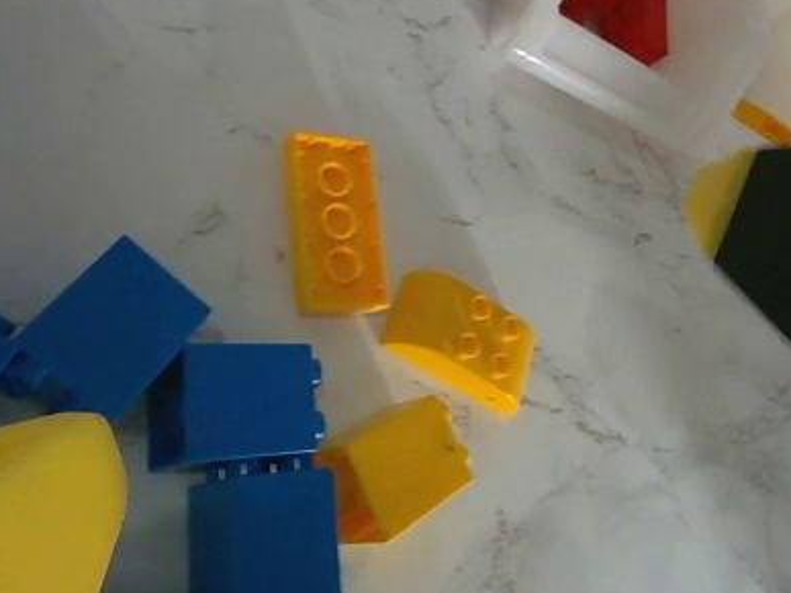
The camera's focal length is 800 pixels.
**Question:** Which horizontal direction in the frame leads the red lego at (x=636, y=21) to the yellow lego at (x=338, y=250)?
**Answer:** left

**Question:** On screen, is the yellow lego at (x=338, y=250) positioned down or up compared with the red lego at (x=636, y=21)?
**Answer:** down

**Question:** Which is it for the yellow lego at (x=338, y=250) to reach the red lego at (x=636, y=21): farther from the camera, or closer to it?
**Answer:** farther

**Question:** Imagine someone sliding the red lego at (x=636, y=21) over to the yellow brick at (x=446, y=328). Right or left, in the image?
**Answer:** left

